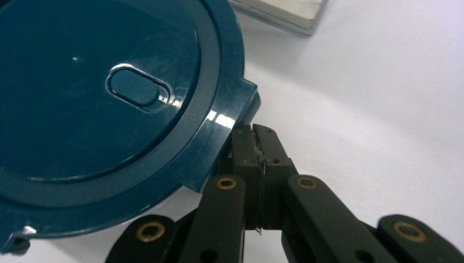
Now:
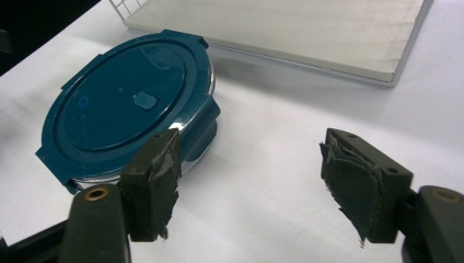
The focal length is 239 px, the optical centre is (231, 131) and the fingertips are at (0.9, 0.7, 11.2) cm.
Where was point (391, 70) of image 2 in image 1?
[310, 16]
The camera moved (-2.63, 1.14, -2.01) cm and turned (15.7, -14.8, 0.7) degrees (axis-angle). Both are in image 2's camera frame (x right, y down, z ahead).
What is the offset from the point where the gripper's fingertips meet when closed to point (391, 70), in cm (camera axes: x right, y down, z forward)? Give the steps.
Same point in image 1: (310, 16)
Lens distortion: small
Without the rotation = (310, 16) rotated by (-15.7, 14.8, -0.7) degrees = (374, 79)
Shift in x = 374 - 391 = -17 px
Pixels from centre = 374 - 231 = 143 px
Depth = (focal length * move right - pixels from centre * move ahead) / shift = (239 * (-2.63) - 143 * (-2.01)) / (-17) = (-628.57 - (-287.43)) / (-17) = -341.14 / (-17) = 20.1 cm
Right of the camera: about 13.6 cm
Down from the camera: about -5.2 cm
From the fingertips = (right, down, depth) - fingertips = (13.6, -5.2, 20.1) - (0.9, 0.7, 11.2) = (12.7, -5.9, 8.9) cm
Would closing now pinch that exact spot? no
